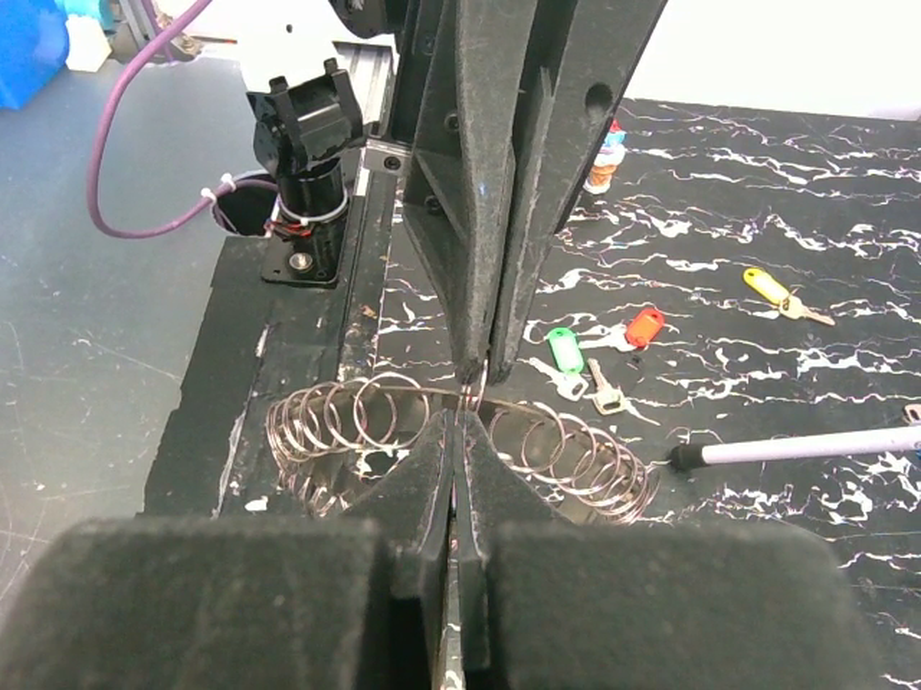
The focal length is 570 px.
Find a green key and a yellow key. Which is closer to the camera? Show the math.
Green key: pixel (567, 355), depth: about 48.5 cm
Yellow key: pixel (756, 279), depth: about 55.3 cm
Depths: 48.5 < 55.3
Closer to the camera: green key
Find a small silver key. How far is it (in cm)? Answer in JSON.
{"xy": [792, 308], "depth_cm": 53.6}
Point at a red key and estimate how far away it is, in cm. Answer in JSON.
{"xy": [648, 324], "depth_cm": 51.1}
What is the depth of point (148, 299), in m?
0.493
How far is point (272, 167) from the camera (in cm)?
47.6
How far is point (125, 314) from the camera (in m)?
0.484
